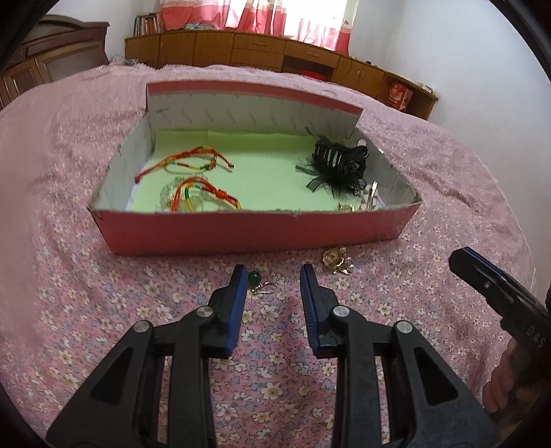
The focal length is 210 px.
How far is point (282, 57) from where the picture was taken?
164.7 cm

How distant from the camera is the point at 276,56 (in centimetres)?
162.9

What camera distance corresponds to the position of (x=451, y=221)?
23.2 cm

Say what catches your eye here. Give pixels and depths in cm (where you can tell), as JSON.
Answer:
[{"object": "bed", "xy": [86, 310]}, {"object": "red box", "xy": [255, 231], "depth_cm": 12.9}]

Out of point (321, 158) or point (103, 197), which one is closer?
point (103, 197)

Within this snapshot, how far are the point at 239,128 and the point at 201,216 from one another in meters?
0.17

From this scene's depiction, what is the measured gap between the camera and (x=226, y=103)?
209 millimetres

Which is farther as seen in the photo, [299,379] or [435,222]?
[435,222]

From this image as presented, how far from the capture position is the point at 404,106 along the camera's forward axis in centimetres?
158.8

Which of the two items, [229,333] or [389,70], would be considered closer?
[229,333]

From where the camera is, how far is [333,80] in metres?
1.86

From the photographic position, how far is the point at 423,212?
22.6 centimetres

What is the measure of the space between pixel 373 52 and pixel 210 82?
2.93 metres

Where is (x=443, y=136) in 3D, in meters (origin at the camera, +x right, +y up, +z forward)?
(0.513, 0.250, 0.437)

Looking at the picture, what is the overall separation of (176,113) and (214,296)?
209 mm

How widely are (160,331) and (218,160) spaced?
0.629ft

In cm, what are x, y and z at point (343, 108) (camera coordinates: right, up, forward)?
(9.2, 14.3, 23.4)

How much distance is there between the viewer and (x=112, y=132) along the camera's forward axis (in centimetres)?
24.2
